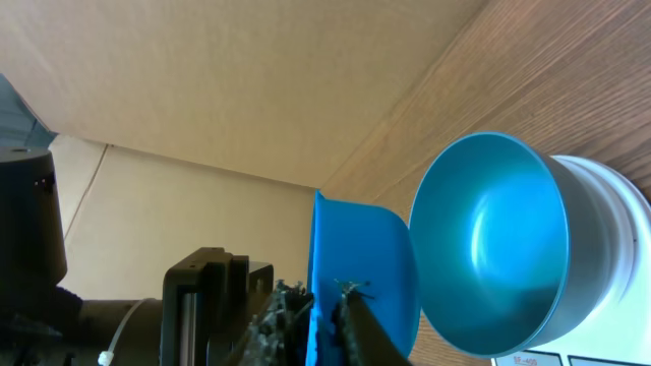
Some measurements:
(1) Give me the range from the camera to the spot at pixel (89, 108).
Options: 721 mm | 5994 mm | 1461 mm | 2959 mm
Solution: 721 mm
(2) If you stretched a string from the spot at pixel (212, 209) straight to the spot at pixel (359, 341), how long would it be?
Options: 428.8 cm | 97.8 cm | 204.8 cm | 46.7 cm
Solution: 97.8 cm
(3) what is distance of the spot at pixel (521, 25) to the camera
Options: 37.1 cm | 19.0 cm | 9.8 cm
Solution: 37.1 cm
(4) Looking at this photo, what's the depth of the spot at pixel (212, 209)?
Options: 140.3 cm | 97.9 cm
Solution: 97.9 cm
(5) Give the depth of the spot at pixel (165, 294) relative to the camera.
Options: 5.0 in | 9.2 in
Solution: 5.0 in
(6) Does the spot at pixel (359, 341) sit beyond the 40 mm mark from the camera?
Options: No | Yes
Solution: Yes
